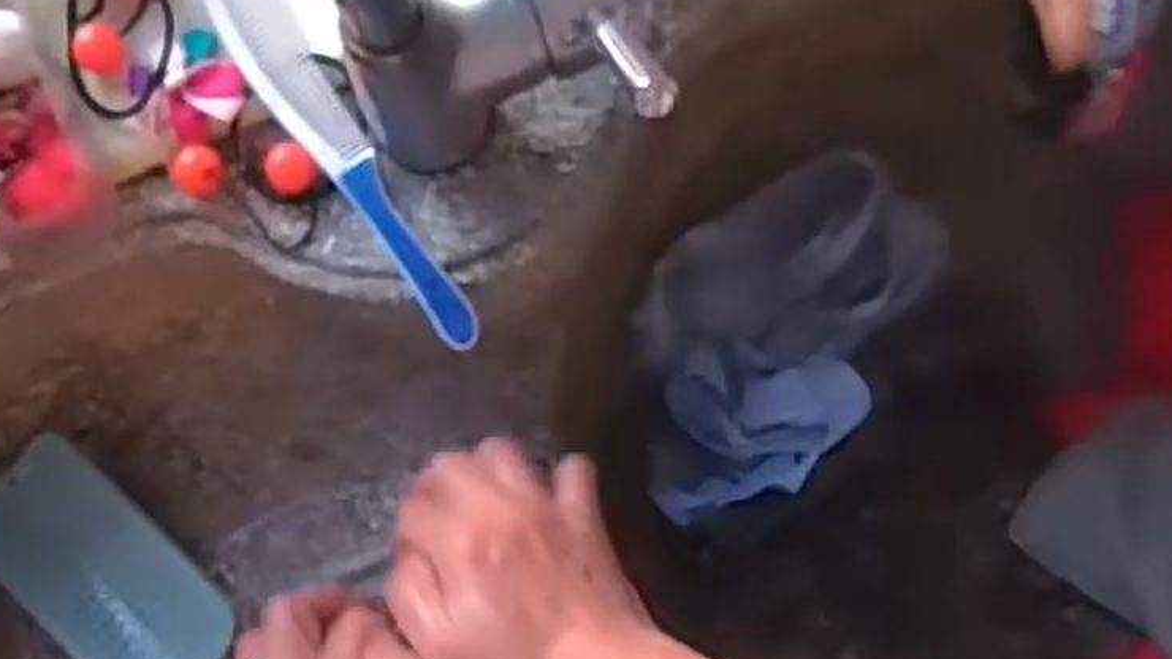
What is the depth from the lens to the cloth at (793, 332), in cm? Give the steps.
Opposite edges: (929, 208), (655, 503)
Real span across the line of sight ≈ 20.3 cm
Span in pixels = √((929 - 655)² + (503 - 208)²) = 403 px
Focal length ≈ 1220 px
Distance = focal length × real span / span in pixels = 1220 × 20.3 / 403 = 61.5 cm
